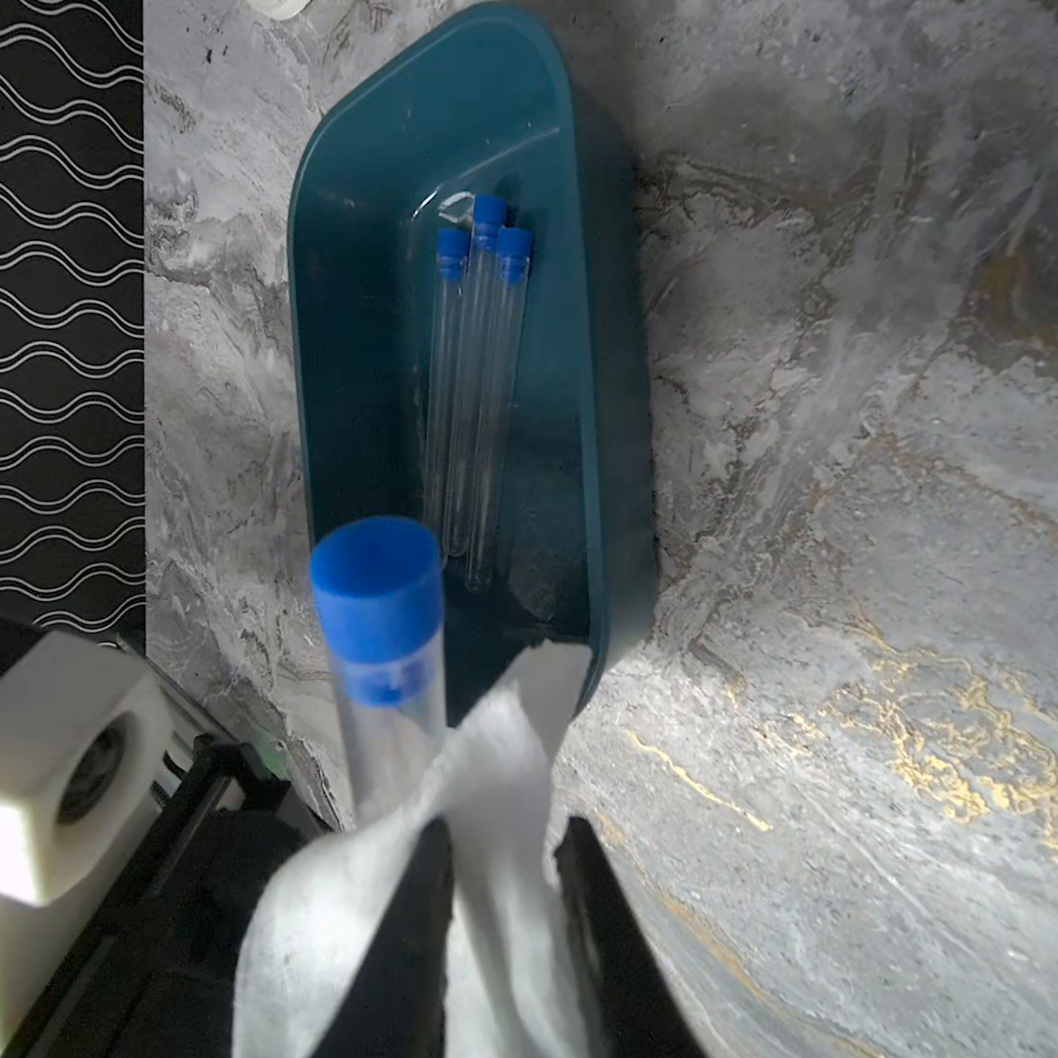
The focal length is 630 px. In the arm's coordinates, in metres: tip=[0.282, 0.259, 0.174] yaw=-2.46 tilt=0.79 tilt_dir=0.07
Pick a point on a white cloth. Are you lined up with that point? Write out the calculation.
White cloth: at (492, 826)
Spot straight below the gripper: (809, 638)
Error right in the picture: about 0.003 m
Error up in the picture: about 0.010 m, ignoring height (the point only appears below the landing spot because of the viewpoint)
Picture right, in the arm's axes = (cos(yaw), sin(yaw)) = (cos(-2.46), sin(-2.46)) = (-0.777, -0.630)
Picture up, in the arm's axes = (-sin(yaw), cos(yaw)) = (0.630, -0.777)
Move = error right * picture right + error up * picture up = 0.003 * (-0.777, -0.630) + 0.010 * (0.630, -0.777) = (0.004, -0.010) m
Goal = tip + move = (0.282, 0.259) + (0.004, -0.010) = (0.286, 0.249) m
Distance to move = sqrt(0.004^2 + (-0.010)^2) = 0.011 m
Lined up (within 0.02 m)? 0.011 < 0.02, so yes
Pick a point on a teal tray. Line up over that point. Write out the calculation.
Teal tray: at (445, 106)
Spot straight below the gripper: (809, 638)
Error right in the picture: about -0.136 m
Error up in the picture: about 0.197 m
Picture right, in the arm's axes = (cos(yaw), sin(yaw)) = (cos(-2.46), sin(-2.46)) = (-0.777, -0.630)
Picture up, in the arm's axes = (-sin(yaw), cos(yaw)) = (0.630, -0.777)
Move = error right * picture right + error up * picture up = -0.136 * (-0.777, -0.630) + 0.197 * (0.630, -0.777) = (0.230, -0.067) m
Goal = tip + move = (0.282, 0.259) + (0.230, -0.067) = (0.512, 0.192) m
Distance to move = sqrt(0.230^2 + (-0.067)^2) = 0.240 m
Lined up before moving (within 0.02 m)? 0.240 >= 0.02, so no
